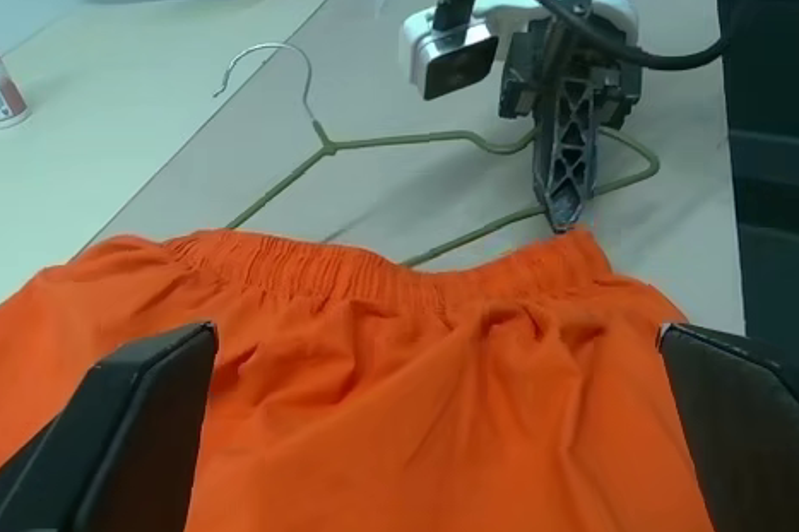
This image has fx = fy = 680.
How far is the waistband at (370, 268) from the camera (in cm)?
34.2
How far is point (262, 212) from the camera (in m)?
0.446
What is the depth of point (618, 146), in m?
0.417
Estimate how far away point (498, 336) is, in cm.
29.4
